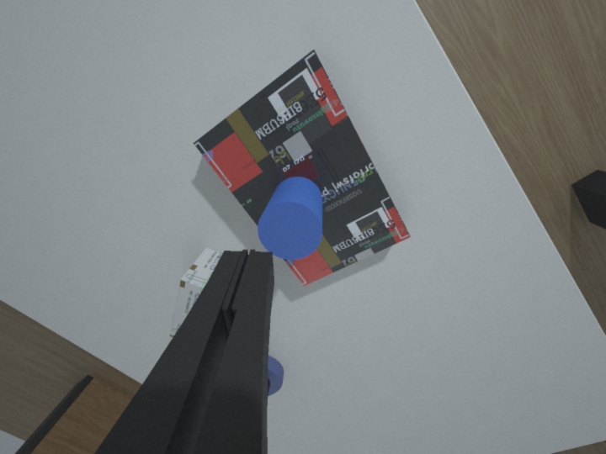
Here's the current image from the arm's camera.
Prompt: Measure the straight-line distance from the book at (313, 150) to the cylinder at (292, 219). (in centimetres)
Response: 8.2

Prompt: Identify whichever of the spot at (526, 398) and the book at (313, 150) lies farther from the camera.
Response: spot at (526, 398)

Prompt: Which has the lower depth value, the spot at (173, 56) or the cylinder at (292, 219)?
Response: cylinder at (292, 219)

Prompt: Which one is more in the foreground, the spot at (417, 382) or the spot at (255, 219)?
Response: spot at (255, 219)

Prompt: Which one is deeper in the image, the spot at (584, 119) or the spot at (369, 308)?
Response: spot at (584, 119)

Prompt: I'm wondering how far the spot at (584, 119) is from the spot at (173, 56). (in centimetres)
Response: 153.3

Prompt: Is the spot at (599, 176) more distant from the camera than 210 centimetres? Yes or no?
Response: No

